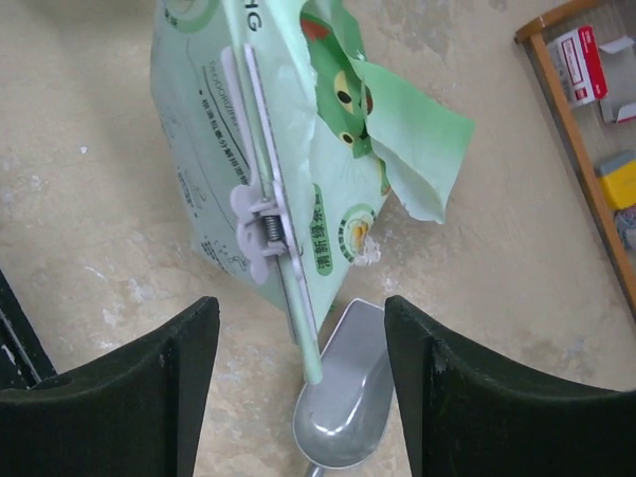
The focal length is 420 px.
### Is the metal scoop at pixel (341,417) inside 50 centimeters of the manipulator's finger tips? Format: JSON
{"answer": true}

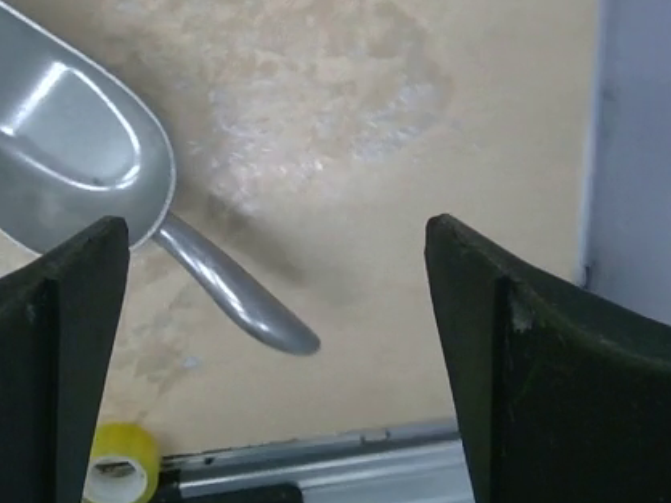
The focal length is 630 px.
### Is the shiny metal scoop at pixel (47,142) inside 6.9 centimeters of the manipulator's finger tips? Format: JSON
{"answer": false}

